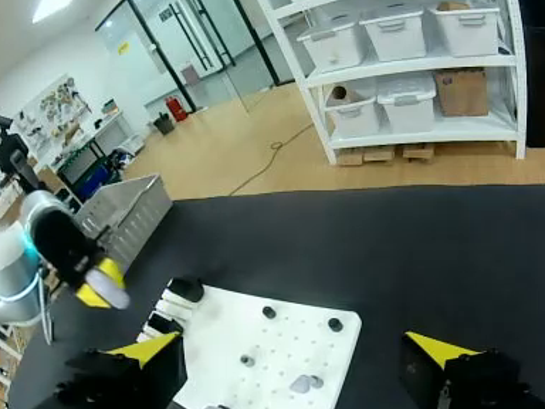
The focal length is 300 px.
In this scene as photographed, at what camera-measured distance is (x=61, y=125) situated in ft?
11.453

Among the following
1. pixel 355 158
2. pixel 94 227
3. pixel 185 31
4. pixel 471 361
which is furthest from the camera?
pixel 185 31

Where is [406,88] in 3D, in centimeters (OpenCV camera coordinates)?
(67.5, -61.9, 136.9)

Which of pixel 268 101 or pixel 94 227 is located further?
pixel 268 101

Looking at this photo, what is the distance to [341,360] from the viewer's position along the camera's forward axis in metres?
0.246

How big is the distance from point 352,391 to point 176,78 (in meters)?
4.607

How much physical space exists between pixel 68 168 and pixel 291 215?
4.032 metres

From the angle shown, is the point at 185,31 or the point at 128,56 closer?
the point at 185,31

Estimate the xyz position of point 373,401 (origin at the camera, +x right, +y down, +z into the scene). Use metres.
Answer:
(0.084, 0.167, 0.205)

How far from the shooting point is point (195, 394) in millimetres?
280

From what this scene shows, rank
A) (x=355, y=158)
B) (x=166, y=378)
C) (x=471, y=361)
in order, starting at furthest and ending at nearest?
(x=355, y=158) → (x=166, y=378) → (x=471, y=361)

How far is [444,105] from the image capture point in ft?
4.568

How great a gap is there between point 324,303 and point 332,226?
0.114 meters

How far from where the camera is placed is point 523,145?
1142mm

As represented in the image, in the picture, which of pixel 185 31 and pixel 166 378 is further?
pixel 185 31

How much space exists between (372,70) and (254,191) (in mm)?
1090

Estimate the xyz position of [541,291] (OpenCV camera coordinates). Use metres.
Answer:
(0.254, 0.077, 0.190)

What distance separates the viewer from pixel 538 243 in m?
0.224

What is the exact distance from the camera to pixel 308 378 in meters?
0.218

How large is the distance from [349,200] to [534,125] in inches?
59.24

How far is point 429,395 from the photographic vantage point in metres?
0.068

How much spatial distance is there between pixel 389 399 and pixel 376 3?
188.9 centimetres

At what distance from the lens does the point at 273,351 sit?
283 mm
